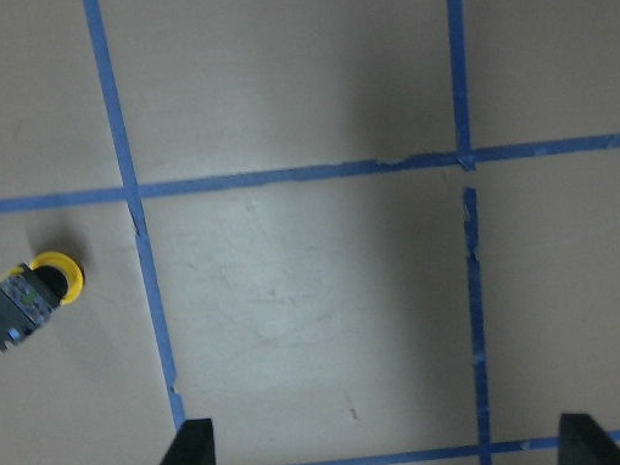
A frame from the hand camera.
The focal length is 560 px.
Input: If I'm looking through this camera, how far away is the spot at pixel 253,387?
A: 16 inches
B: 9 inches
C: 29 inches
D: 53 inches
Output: A
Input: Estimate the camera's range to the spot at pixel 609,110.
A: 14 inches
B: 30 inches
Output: A
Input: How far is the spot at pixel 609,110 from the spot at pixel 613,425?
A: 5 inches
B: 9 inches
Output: B
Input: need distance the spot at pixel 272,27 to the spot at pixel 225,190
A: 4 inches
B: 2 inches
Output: A
